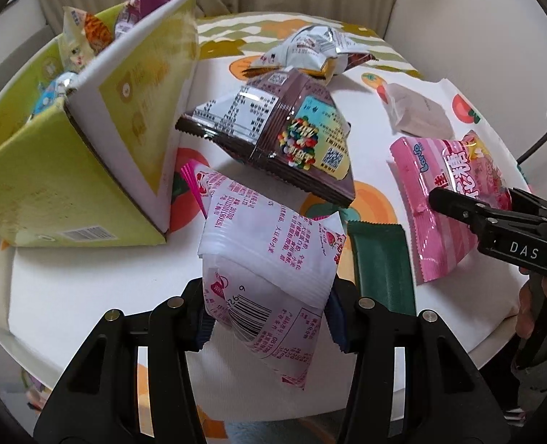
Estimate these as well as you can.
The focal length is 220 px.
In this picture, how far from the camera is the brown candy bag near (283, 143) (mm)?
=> 129
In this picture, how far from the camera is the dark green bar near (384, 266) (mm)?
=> 153
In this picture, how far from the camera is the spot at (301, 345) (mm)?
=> 86
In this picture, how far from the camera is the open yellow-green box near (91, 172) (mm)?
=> 73
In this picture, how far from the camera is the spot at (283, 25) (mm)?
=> 735
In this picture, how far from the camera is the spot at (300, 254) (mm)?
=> 88
